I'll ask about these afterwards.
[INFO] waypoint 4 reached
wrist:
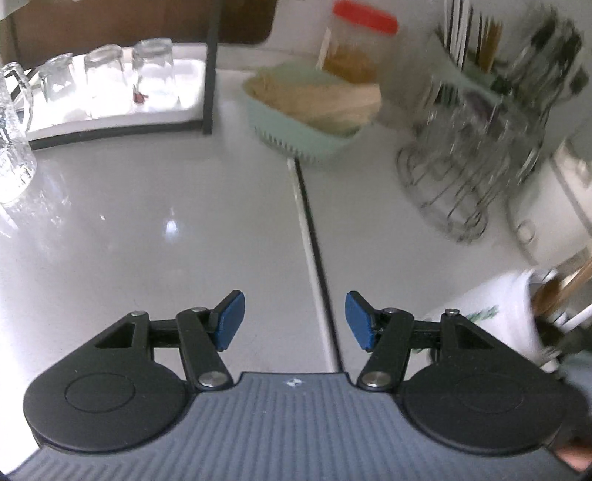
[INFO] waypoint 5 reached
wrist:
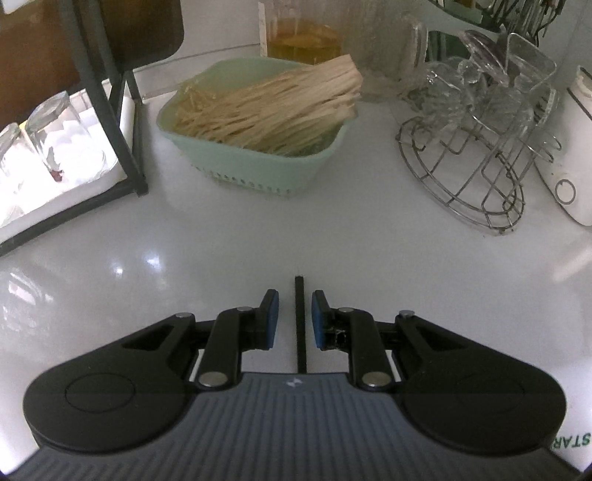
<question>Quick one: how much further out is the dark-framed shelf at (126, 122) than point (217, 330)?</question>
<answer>0.147 m</answer>
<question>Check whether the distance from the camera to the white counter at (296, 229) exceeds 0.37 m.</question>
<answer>No</answer>
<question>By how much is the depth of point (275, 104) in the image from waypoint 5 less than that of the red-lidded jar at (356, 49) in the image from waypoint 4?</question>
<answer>0.117 m</answer>
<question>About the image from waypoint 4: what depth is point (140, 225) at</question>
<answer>0.219 m</answer>
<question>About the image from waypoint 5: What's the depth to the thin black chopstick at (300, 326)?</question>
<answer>0.169 m</answer>
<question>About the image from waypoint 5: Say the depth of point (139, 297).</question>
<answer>0.168 m</answer>
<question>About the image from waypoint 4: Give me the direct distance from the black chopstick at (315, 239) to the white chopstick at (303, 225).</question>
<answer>0.017 m</answer>
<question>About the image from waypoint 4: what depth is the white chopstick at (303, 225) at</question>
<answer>0.263 m</answer>
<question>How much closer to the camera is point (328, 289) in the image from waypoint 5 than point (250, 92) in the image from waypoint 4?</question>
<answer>0.080 m</answer>
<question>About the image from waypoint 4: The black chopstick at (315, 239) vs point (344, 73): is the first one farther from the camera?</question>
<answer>No</answer>
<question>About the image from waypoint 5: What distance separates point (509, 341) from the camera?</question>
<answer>0.165 m</answer>
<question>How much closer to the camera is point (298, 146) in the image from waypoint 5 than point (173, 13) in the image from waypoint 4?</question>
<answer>0.033 m</answer>
